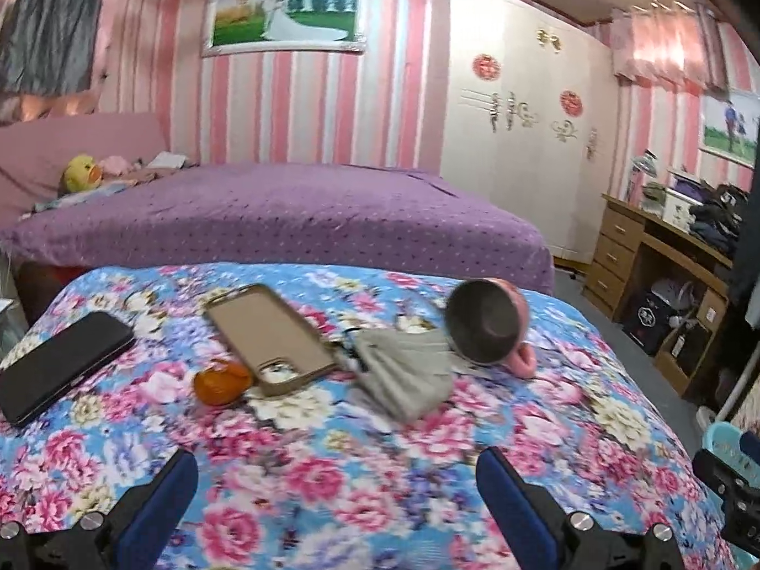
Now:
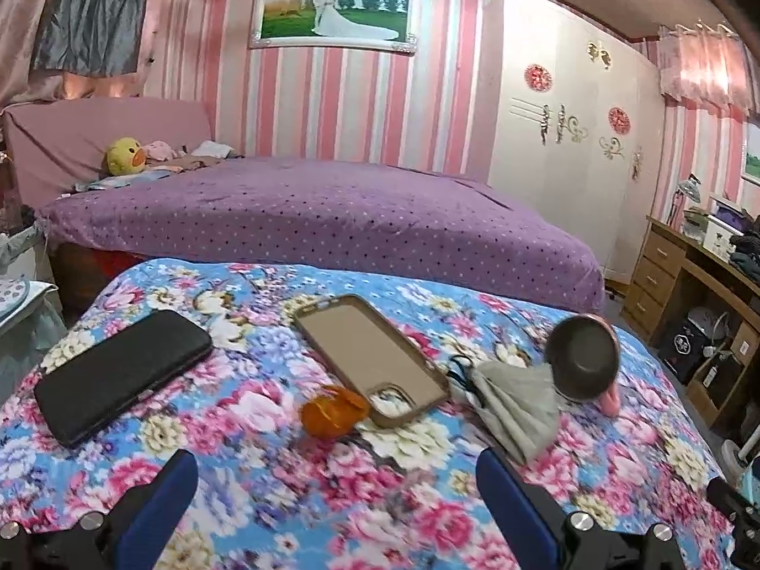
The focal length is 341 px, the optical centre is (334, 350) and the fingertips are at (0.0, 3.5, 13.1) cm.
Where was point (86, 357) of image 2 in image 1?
[33, 354]
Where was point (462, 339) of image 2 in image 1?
[362, 314]
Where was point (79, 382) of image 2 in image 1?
[27, 374]
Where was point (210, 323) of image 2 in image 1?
[135, 319]
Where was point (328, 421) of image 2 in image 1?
[211, 387]
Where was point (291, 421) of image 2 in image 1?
[189, 393]
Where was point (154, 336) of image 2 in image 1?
[86, 333]
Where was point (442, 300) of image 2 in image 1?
[347, 281]
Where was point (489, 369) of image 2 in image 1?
[374, 337]
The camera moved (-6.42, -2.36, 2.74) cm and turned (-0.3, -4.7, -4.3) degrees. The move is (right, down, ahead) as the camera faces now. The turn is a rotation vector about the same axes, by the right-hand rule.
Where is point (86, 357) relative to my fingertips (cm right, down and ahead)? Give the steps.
In image 1: (33, 354)
Lens distortion: too large to triangulate
Depth by eye ≈ 22.6 cm
Right of the camera ≈ -20.4 cm
Down from the camera ≈ 0.6 cm
Offset = (right, down, depth) − fingertips = (-20.4, 0.6, 22.6) − (0.0, 3.5, 13.1) = (-20.4, -2.9, 9.5) cm
Would closing now pinch that exact spot? no
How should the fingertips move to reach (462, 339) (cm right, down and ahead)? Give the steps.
In image 1: (362, 314)
Lens distortion: too large to triangulate
Depth by eye ≈ 31.3 cm
Right of the camera ≈ 12.3 cm
Down from the camera ≈ -1.1 cm
Offset = (right, down, depth) − fingertips = (12.3, -1.1, 31.3) − (0.0, 3.5, 13.1) = (12.3, -4.6, 18.2) cm
Would closing now pinch that exact spot? no
